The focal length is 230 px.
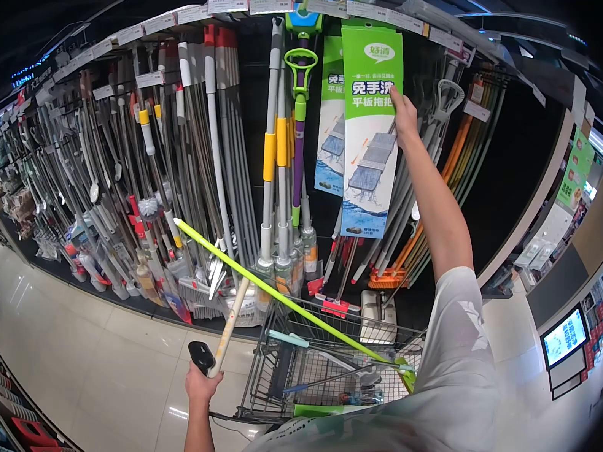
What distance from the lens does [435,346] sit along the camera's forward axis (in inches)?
10.37

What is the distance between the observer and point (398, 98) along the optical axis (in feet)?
1.35

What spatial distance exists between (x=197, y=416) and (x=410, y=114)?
84.8 centimetres

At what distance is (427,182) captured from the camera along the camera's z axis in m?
0.39

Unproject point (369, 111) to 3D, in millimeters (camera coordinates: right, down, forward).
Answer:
(151, -252, 454)

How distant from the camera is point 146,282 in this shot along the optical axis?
114.1 cm

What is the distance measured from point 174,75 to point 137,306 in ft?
5.46

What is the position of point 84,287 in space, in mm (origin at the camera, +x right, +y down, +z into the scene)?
(-2079, 566, 1459)

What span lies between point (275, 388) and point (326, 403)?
32.9 centimetres

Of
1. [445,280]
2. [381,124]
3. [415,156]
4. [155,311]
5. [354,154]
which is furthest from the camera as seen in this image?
[155,311]

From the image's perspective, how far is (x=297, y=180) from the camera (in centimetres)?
83.0

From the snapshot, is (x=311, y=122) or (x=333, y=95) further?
(x=311, y=122)

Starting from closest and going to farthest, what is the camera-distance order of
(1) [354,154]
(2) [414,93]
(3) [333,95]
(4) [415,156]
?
1. (4) [415,156]
2. (1) [354,154]
3. (3) [333,95]
4. (2) [414,93]

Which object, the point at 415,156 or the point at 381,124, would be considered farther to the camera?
the point at 381,124

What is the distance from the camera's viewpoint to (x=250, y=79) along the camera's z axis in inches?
30.51

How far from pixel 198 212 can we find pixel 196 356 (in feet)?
2.09

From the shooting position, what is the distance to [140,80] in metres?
0.44

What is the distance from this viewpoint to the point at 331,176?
2.677ft

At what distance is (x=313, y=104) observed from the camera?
659 mm

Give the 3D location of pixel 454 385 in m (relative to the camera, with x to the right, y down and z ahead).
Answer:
(0.176, 0.172, 0.172)

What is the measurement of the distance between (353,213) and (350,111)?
27.7cm

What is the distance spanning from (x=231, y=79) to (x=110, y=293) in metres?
1.96
